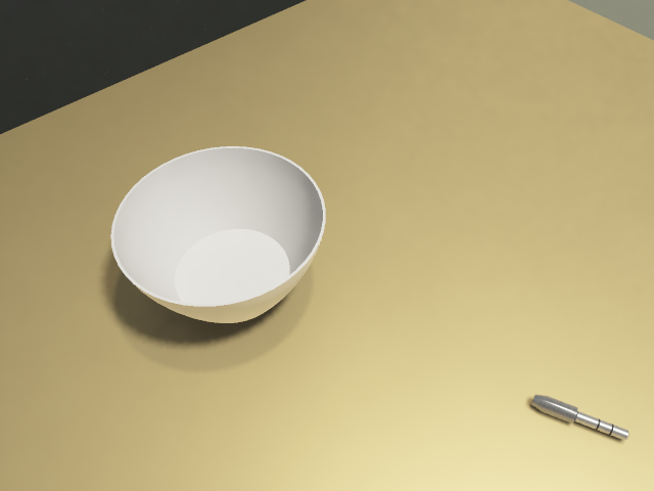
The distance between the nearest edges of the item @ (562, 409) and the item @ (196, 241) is 0.16m.
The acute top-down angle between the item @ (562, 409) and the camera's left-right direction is 25°.
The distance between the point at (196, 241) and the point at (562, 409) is 0.27m.
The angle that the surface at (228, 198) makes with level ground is 63°.
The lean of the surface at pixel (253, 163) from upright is 17°.
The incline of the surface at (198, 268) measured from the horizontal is 0°.
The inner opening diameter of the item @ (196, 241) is 0.13m.
